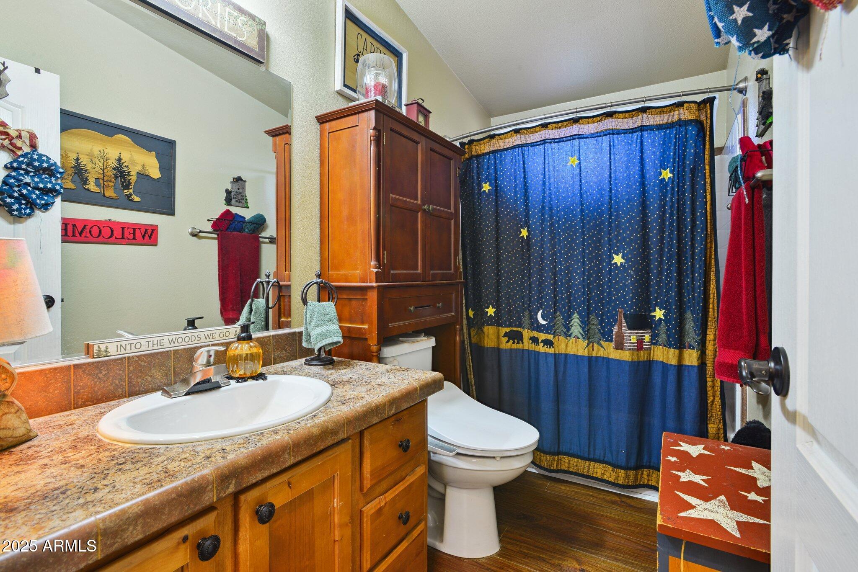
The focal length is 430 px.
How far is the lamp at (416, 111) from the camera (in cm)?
188.1
